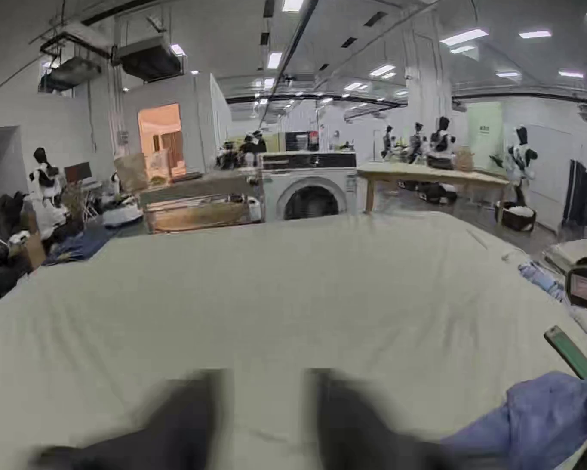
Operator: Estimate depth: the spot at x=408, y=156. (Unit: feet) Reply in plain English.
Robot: Its depth is about 17.0 feet.
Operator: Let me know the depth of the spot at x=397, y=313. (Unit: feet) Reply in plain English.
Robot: I'd say 1.4 feet.
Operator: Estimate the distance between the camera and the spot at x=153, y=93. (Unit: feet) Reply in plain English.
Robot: Somewhere near 15.8 feet.
